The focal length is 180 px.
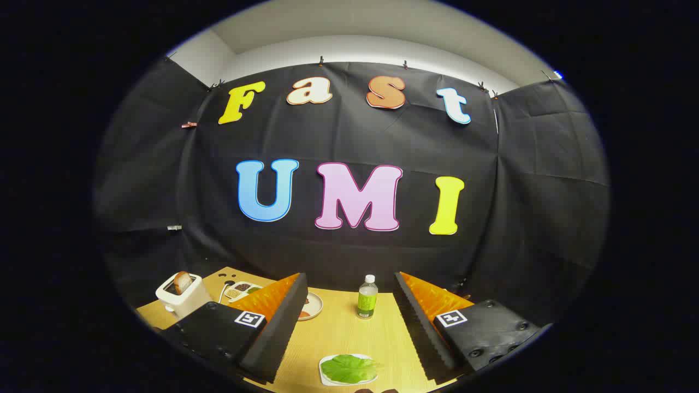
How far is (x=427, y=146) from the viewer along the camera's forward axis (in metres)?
0.712

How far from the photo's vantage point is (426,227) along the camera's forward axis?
2.354ft

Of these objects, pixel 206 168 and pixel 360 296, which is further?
pixel 206 168

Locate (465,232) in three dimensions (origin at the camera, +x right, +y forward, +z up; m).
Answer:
(0.526, 0.720, -0.155)

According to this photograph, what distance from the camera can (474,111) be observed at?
70.4cm

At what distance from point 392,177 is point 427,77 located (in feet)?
2.480

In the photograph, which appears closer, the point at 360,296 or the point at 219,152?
the point at 360,296

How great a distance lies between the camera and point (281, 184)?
2.367 feet

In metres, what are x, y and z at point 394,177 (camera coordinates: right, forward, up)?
(0.164, 0.705, 0.124)

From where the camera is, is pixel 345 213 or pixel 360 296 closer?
pixel 360 296

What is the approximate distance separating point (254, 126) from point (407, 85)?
0.829 metres

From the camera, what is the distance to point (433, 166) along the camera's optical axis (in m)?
0.711

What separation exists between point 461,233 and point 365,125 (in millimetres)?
716

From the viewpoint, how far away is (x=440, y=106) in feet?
2.332

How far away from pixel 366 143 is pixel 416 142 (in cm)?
22.7

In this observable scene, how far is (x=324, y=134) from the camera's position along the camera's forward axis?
0.716m

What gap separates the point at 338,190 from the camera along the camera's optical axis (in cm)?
71.4

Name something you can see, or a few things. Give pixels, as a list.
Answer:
- white tray (324,378)
- toaster (181,298)
